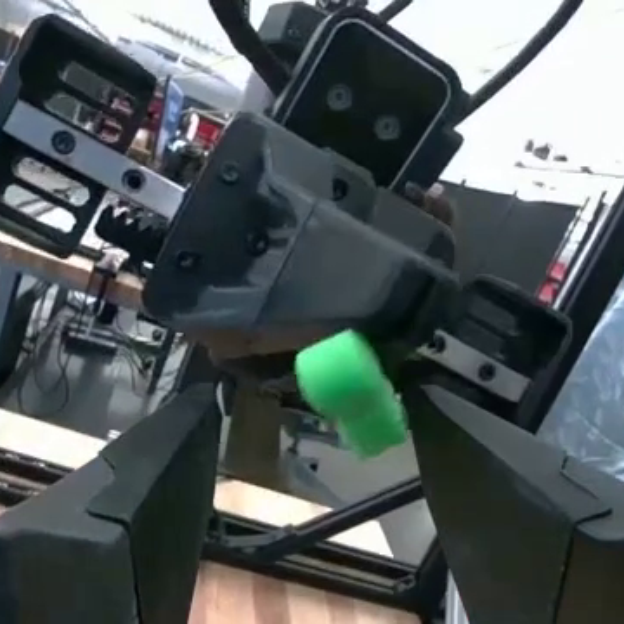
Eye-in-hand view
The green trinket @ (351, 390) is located 1.7 cm from the end effector's fingertips.
